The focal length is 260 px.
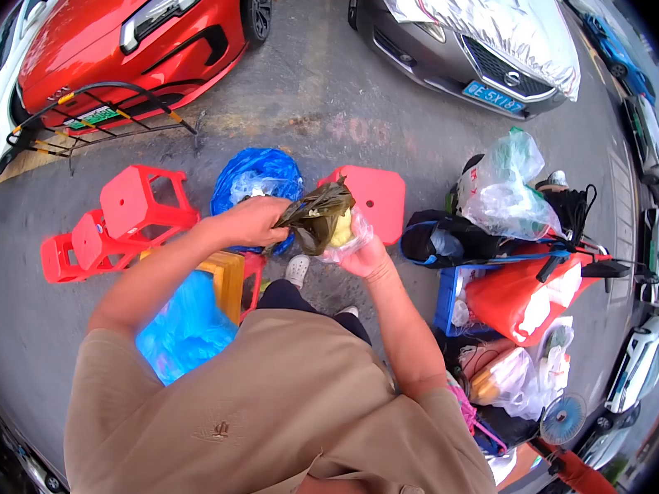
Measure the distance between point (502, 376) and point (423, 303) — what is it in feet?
2.575

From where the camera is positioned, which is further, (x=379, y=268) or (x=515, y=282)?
(x=515, y=282)

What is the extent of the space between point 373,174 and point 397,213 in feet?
0.620

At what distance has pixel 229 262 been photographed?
78.5 centimetres

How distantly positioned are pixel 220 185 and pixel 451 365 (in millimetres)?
1433

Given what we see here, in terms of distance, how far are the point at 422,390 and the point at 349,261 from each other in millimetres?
282

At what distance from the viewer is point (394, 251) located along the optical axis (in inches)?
57.98

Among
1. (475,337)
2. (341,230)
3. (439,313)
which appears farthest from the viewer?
(439,313)

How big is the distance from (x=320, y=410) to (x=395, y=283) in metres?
0.287

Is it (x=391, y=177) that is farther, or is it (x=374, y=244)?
(x=391, y=177)

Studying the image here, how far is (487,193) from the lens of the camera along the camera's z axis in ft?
2.193

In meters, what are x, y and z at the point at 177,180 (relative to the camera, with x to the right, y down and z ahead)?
(-0.895, -0.406, 1.283)

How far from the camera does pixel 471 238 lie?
1.012 meters

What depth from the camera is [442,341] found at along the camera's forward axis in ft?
3.968

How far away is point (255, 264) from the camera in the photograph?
1267 millimetres

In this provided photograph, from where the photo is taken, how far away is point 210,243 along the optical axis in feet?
1.164

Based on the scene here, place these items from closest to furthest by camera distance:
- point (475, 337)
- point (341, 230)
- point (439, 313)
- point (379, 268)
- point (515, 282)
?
point (341, 230) → point (379, 268) → point (515, 282) → point (475, 337) → point (439, 313)

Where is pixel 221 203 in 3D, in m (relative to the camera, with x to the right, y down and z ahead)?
(-0.582, -0.241, 1.279)

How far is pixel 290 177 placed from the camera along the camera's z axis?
1.307 meters

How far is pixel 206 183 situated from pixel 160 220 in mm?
416

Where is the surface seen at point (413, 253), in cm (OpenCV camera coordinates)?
(35.9, 2.8, 105.0)

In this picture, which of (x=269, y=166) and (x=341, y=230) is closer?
(x=341, y=230)

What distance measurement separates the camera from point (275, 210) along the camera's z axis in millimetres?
401
